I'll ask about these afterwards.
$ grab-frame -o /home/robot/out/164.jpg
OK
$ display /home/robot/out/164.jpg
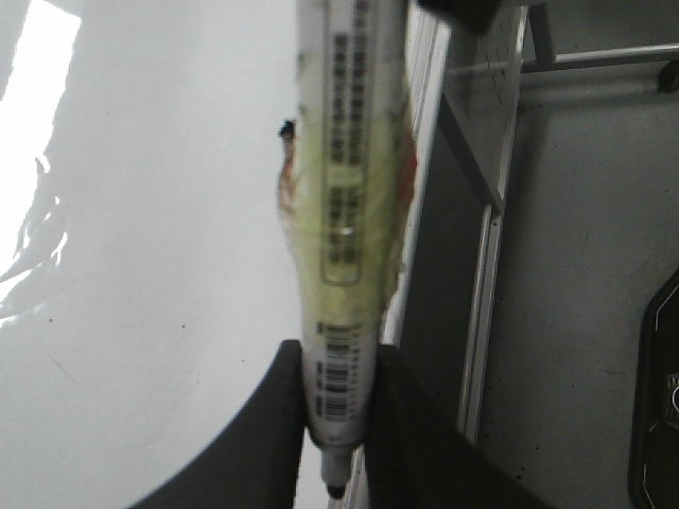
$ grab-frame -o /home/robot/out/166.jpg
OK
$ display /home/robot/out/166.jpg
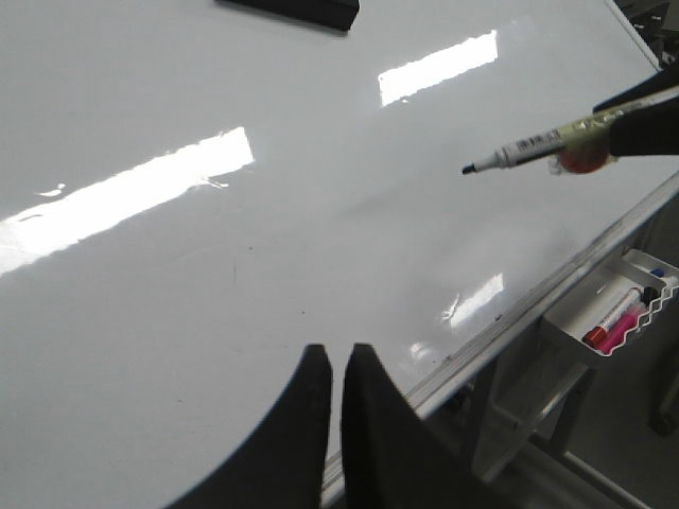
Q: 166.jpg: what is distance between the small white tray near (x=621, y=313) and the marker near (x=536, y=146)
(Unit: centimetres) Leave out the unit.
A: 47.6
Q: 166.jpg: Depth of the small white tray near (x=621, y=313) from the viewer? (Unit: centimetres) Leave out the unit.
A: 67.1
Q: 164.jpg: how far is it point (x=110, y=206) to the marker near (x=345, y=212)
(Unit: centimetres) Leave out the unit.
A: 20.0
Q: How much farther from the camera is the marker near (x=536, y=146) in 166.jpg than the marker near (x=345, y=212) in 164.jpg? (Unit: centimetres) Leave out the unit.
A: 22.0
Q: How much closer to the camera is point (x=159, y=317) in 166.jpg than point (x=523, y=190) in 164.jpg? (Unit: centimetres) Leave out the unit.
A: 81.5
